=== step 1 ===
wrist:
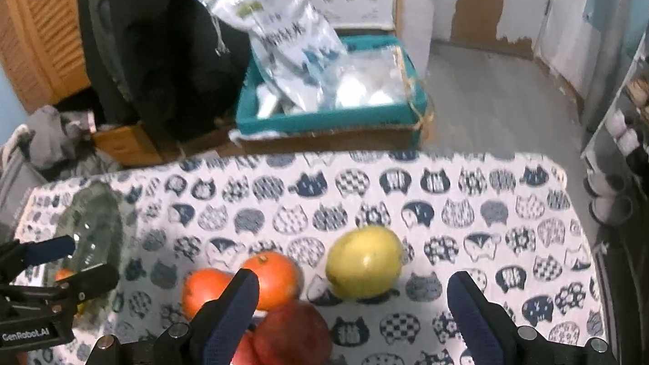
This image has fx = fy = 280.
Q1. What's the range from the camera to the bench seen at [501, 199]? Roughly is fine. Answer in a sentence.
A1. I'd say 332mm.

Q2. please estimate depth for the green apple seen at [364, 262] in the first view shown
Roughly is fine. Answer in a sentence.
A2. That's 250mm.

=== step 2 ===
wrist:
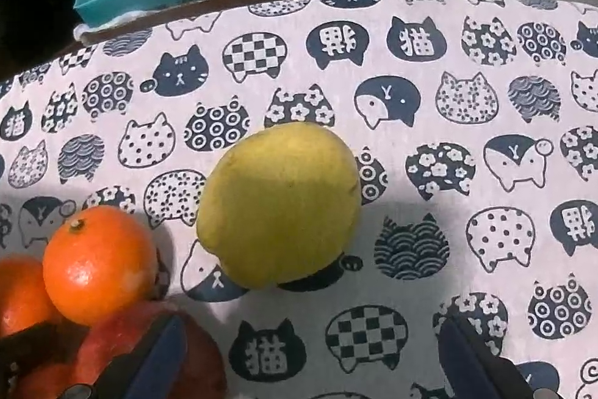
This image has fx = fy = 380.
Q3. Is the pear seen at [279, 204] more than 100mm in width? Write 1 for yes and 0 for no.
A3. 0

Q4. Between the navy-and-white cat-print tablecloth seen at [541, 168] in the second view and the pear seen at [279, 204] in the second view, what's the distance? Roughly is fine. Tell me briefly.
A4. Approximately 161mm.

